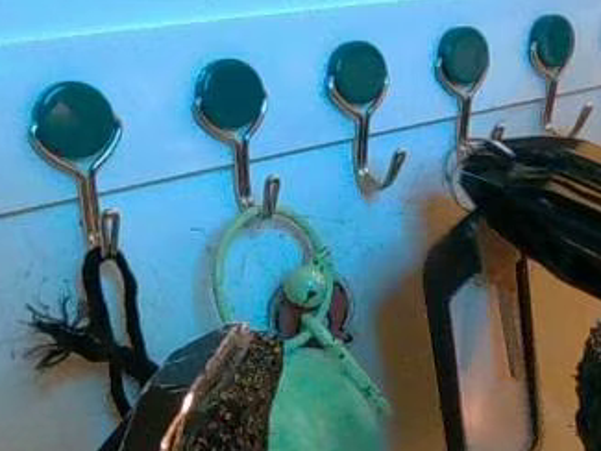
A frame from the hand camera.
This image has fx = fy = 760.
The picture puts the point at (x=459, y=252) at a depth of 212 mm.
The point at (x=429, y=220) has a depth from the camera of 247 mm.
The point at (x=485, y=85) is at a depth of 250 mm.
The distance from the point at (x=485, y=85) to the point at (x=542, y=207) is 68 mm.
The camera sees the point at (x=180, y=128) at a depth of 200 mm.
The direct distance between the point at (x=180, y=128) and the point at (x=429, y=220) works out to 90 mm.
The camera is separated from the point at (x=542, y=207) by 196 mm.
